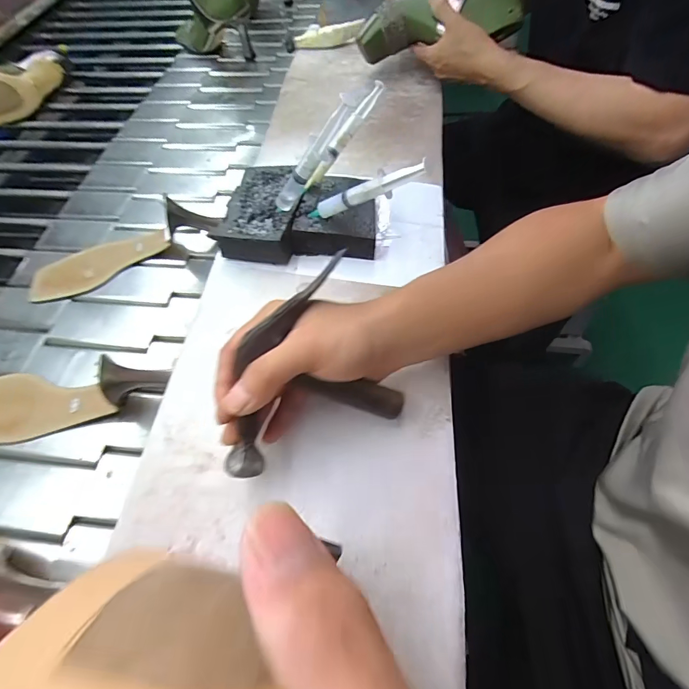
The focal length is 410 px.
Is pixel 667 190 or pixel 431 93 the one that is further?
pixel 431 93

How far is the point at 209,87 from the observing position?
2.635ft

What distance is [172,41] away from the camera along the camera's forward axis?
0.93 meters

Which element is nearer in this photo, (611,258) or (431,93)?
(611,258)

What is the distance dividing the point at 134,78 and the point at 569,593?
3.768ft

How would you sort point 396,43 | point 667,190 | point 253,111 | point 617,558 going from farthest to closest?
point 253,111
point 396,43
point 617,558
point 667,190

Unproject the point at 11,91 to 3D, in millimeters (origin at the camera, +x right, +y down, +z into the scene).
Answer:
(-597, -455, 735)

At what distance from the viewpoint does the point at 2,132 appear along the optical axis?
731 mm

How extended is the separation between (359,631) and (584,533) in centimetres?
47.5

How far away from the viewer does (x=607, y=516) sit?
0.34 metres

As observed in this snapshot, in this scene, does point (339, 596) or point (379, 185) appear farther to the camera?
point (379, 185)

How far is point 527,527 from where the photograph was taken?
0.48m

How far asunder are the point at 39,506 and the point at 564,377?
55.7cm

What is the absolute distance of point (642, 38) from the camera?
45.9cm

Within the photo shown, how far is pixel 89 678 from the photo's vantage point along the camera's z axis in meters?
0.09

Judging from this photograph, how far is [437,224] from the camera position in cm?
46.5

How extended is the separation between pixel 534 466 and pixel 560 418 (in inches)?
2.56

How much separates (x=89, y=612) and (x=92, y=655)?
1.5 cm

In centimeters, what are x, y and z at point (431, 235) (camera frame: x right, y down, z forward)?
(9.8, -12.3, 45.5)

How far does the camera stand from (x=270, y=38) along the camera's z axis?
36.03 inches

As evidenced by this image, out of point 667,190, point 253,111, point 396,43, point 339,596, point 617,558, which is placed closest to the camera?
point 339,596

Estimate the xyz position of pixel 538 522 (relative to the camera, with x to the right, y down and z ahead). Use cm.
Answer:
(22.6, 20.7, 47.5)

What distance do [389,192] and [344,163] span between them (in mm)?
183
